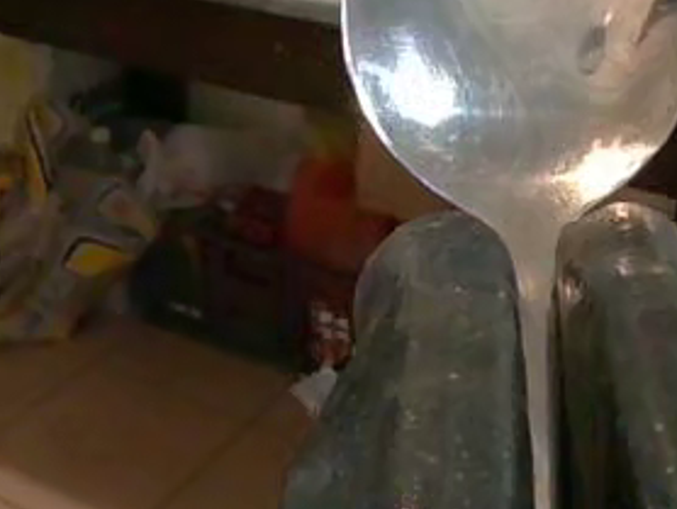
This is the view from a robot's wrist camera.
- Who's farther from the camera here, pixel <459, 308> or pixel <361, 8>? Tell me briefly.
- My answer is pixel <361, 8>.
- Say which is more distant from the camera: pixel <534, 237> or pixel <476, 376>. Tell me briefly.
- Pixel <534, 237>.
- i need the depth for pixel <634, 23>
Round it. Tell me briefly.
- I'd estimate 4 inches.
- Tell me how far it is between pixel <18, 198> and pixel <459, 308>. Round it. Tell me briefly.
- My estimate is 58 inches.
